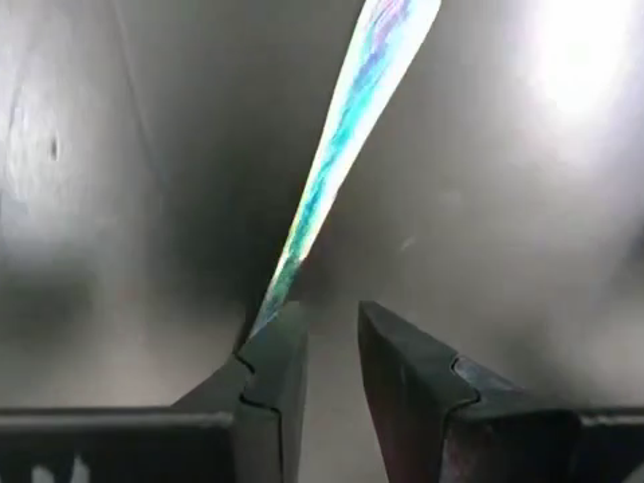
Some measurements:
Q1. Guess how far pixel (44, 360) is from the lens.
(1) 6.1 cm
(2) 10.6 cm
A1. (2) 10.6 cm

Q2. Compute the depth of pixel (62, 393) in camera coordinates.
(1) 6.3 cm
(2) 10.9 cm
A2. (2) 10.9 cm

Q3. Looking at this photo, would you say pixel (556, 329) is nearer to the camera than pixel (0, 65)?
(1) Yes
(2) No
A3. (2) No

